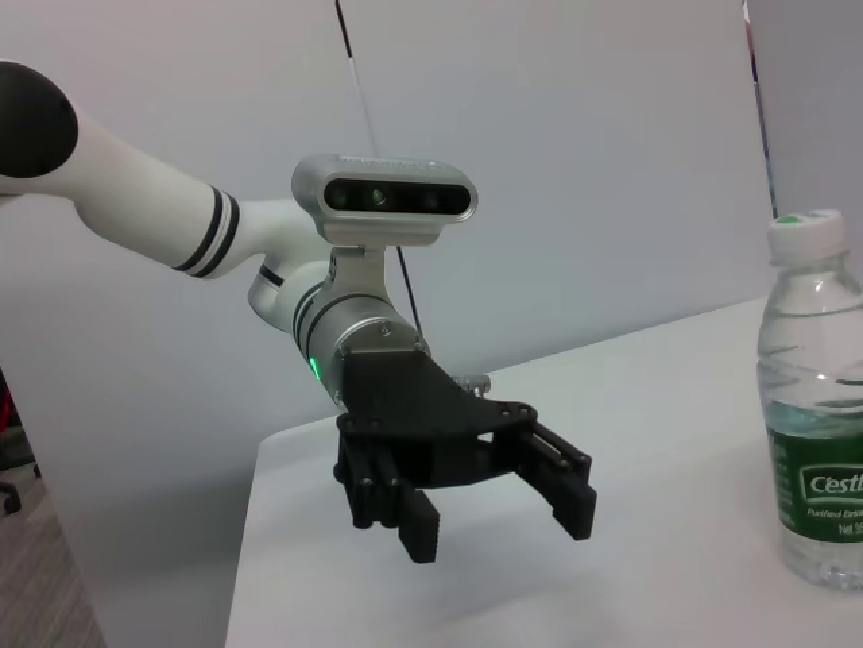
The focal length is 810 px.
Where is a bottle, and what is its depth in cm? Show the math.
Position in the image: (811, 338)
Endpoints: (810, 213), (810, 581)
Size in the image = 581 − 213 = 368 px
Actual size ≈ 17.9 cm
Depth = focal length × actual size ÷ size in the image = 810 × 17.9 ÷ 368 = 39.4 cm
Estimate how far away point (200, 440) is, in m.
0.842
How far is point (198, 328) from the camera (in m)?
0.819
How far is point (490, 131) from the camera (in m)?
0.837
